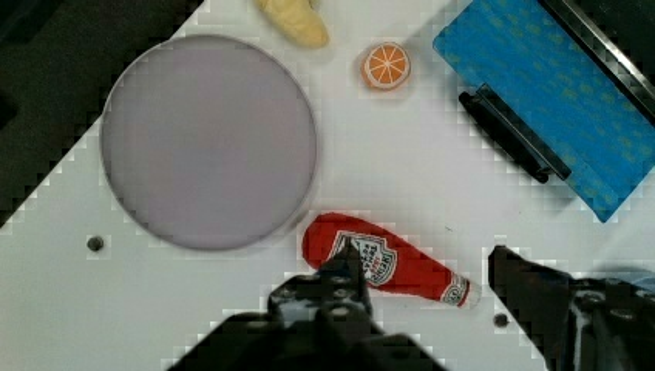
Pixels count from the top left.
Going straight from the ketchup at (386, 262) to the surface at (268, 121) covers 212 millimetres.
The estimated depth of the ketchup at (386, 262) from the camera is 538 millimetres.
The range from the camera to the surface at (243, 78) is 553 millimetres.
